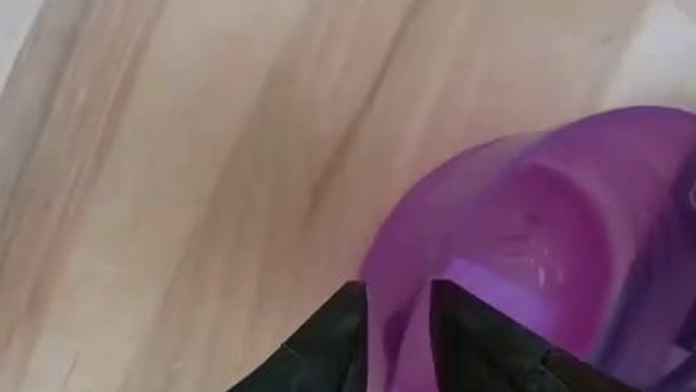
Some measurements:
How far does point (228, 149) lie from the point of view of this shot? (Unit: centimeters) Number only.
12.4

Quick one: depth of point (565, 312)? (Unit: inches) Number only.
6.1

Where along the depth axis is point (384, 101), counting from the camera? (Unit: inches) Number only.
5.4

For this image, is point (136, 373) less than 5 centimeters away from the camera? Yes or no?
no

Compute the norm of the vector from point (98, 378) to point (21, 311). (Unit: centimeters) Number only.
2.3

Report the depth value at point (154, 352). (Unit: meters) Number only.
0.125

